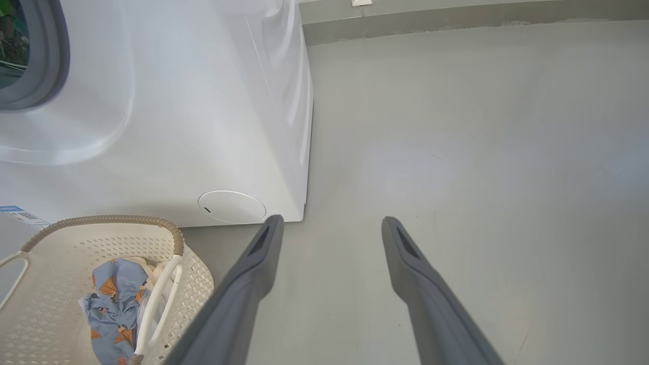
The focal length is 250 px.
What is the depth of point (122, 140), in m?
0.285
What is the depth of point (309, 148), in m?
0.555
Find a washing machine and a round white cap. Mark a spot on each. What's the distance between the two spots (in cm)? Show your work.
Washing machine: at (168, 126), depth ≈ 26.9 cm
Round white cap: at (231, 207), depth ≈ 41.3 cm
Gap across the image ≈ 10.6 cm
Depth gap = 41.3 − 26.9 = 14.4 cm
Distance = √(gap across the image² + depth gap²) = √(10.6² + 14.4²) = 17.9 cm
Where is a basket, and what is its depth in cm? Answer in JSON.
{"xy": [192, 284], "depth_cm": 33.3}
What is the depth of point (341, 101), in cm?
66.7
